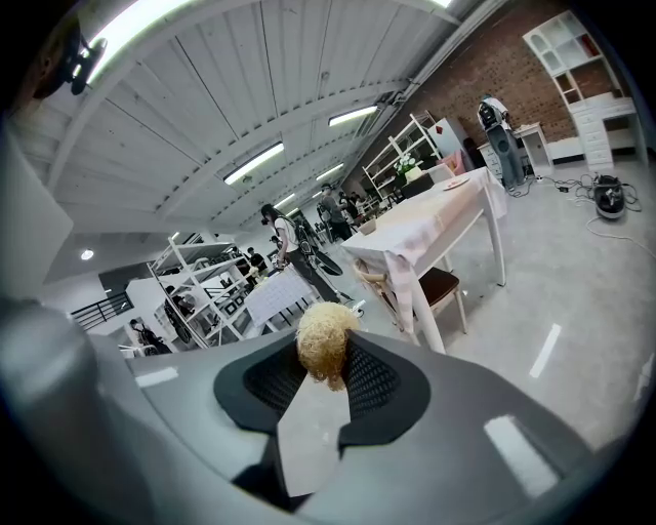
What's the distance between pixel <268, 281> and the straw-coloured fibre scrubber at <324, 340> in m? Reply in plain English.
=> About 1.99 m apart.
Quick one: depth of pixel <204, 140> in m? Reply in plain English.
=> That's 1.50 m.
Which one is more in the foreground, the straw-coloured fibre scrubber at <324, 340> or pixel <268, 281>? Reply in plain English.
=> The straw-coloured fibre scrubber at <324, 340> is nearer.
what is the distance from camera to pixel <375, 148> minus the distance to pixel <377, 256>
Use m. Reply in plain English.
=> Roughly 3.96 m.
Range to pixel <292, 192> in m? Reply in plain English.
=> 5.23 m from the camera.
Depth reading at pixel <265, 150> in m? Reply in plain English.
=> That's 2.18 m.
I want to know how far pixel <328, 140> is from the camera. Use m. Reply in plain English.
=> 3.67 m or so.
